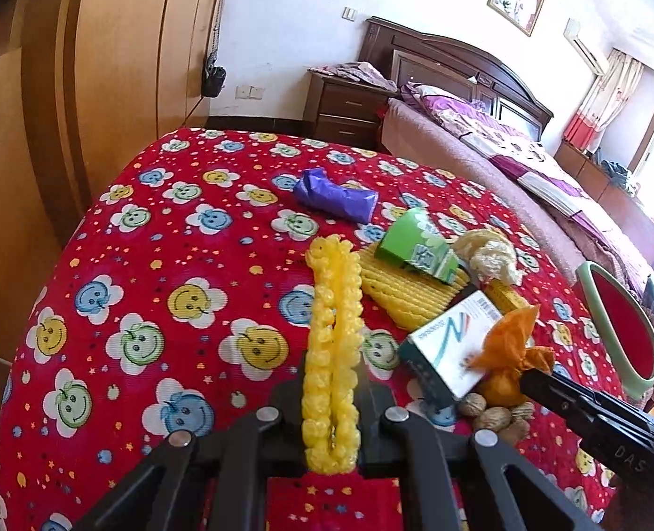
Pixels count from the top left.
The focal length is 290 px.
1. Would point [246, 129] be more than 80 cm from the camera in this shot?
Yes.
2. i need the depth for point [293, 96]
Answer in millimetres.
1670 mm.
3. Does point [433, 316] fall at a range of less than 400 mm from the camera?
Yes.
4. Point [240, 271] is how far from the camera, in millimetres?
196 mm.
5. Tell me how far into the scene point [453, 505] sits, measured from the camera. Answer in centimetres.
3.7 cm.
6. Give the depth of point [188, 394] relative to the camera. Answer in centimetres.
12.8 cm.
